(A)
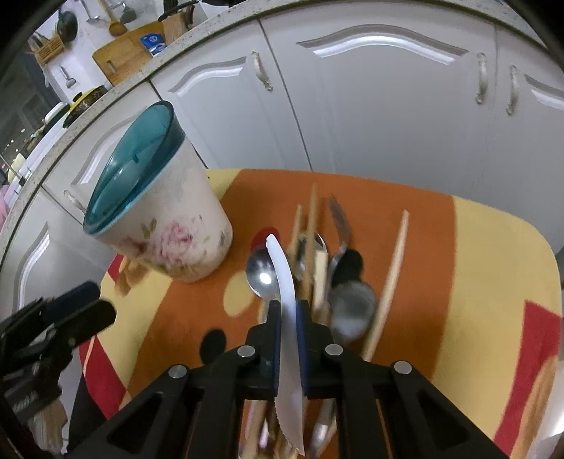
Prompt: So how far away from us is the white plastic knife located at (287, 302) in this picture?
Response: about 126 mm

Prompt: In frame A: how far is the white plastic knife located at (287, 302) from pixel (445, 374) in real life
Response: about 126 mm

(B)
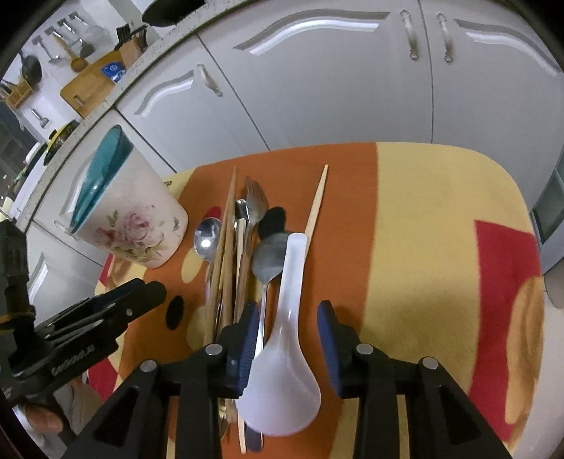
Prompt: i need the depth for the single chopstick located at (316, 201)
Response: about 187 mm

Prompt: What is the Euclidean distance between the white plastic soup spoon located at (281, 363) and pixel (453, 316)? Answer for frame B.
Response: about 116 mm

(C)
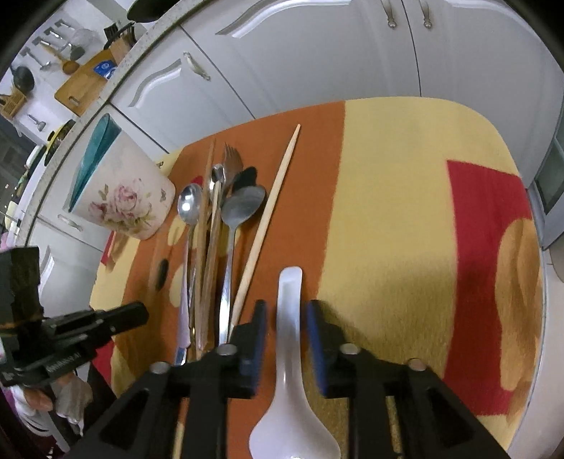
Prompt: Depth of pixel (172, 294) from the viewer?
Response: about 185 mm

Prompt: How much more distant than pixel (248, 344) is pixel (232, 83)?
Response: about 392 mm

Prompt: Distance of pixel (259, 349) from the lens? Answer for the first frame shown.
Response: about 76 mm

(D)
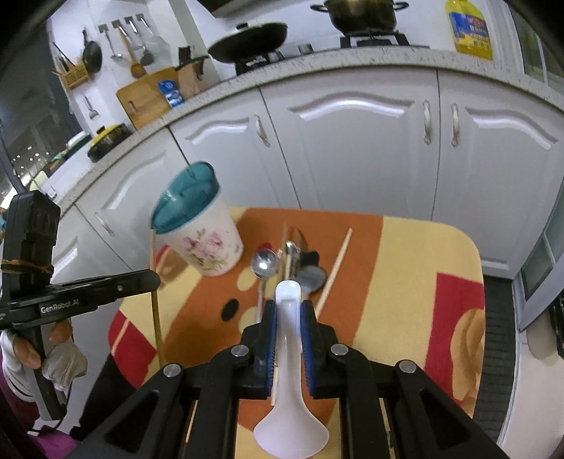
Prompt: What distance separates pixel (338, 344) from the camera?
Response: about 77 mm

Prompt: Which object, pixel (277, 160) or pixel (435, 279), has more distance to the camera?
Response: pixel (277, 160)

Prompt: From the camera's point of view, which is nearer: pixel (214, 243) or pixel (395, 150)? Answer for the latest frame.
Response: pixel (214, 243)

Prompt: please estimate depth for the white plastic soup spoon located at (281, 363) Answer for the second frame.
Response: about 120 mm

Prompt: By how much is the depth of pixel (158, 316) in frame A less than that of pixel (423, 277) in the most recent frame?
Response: 31 mm

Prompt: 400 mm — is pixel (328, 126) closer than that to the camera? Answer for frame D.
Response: no

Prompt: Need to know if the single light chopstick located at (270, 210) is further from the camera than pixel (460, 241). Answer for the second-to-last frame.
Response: yes

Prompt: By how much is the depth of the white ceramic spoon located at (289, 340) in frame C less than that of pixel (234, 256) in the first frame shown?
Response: 97 mm

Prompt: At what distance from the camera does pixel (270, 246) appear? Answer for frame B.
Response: about 179 mm

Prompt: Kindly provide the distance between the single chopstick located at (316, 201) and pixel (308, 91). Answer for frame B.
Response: about 372 mm

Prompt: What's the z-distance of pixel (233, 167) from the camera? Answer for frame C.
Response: about 212 mm

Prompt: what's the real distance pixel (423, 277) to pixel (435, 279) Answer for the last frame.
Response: about 17 mm

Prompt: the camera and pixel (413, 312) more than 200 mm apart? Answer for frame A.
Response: no

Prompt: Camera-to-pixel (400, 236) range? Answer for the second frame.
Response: about 145 mm

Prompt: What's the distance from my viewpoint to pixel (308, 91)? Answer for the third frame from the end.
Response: about 422 mm

